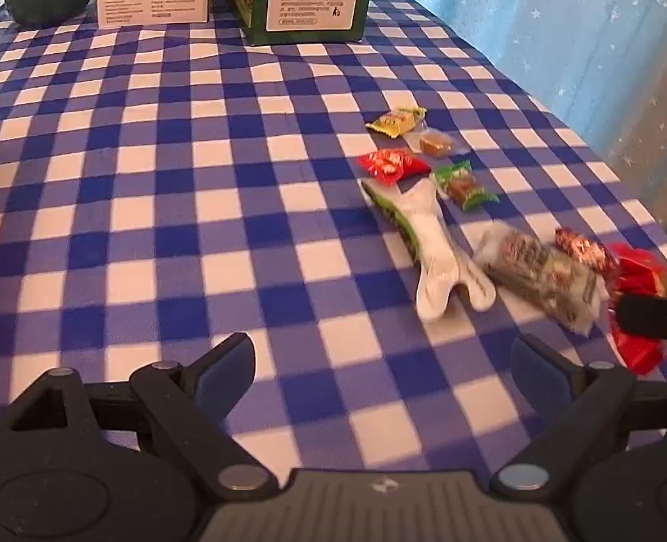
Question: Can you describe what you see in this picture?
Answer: My black gripper is over a table with a checked cloth, where several small wrapped items and a white bone-shaped object lie on the right, with boxes at the far end.

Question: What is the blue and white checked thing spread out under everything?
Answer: A tablecloth

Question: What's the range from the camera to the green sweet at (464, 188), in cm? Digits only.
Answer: 32.3

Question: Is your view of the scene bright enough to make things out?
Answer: Yes, it's well lit

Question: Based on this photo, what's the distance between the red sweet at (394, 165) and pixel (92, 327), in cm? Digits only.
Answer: 22.2

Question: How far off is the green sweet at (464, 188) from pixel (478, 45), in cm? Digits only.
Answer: 62.3

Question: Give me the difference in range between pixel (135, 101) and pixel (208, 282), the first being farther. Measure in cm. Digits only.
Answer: 9.8

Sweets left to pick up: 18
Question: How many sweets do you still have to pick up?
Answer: I still have 18 sweets to pick up.

